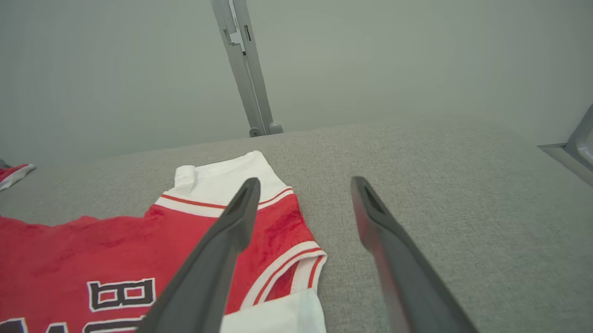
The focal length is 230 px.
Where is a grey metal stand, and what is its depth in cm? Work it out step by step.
Location: (245, 69)
Edge pixels: (232, 70), (259, 62)
Size in the image = sqrt((259 - 232)^2 + (70 - 62)^2) = 28 px
True size: about 7.0 cm
Depth = focal length * true size / size in the image = 230 * 7.0 / 28 = 57.5 cm
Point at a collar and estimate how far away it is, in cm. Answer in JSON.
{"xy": [287, 273], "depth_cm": 18.2}
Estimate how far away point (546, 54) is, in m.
0.511
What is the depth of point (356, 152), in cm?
31.2
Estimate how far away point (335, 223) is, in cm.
22.3
